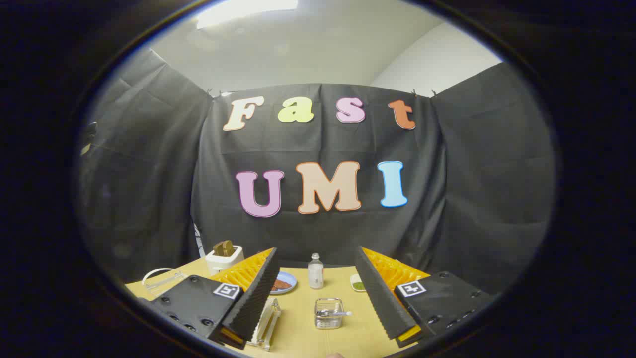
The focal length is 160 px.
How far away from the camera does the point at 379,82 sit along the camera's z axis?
2.039 meters

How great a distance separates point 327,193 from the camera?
0.915 meters

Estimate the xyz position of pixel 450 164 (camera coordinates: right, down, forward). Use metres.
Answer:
(0.891, -0.163, 0.850)

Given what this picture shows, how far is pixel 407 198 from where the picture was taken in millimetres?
897

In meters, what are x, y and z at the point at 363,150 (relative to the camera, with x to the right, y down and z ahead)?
(0.260, -0.248, 0.961)

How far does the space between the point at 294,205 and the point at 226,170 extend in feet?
1.721

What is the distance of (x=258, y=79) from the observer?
1.888 m

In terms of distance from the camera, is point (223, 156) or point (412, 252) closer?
point (412, 252)

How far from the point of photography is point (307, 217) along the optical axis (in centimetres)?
89.4

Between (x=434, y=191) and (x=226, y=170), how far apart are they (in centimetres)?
136.3

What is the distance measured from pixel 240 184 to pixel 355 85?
3.971 ft

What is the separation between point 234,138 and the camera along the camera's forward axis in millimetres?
972

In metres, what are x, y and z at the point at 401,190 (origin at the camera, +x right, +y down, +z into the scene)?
(0.490, 0.033, 0.907)

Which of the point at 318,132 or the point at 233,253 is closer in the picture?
the point at 233,253

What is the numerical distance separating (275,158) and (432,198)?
40.68 inches

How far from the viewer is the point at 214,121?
38.58 inches

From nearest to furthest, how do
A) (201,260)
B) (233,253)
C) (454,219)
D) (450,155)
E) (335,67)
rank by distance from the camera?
(233,253) → (201,260) → (454,219) → (450,155) → (335,67)

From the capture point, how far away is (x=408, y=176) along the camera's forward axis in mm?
923

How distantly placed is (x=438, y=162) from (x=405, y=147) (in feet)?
0.919

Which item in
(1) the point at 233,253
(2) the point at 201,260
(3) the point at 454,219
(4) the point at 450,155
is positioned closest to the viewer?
(1) the point at 233,253

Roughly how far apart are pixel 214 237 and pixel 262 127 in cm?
91.4

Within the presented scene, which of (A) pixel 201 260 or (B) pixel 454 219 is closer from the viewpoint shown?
(A) pixel 201 260

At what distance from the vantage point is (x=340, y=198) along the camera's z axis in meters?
0.910
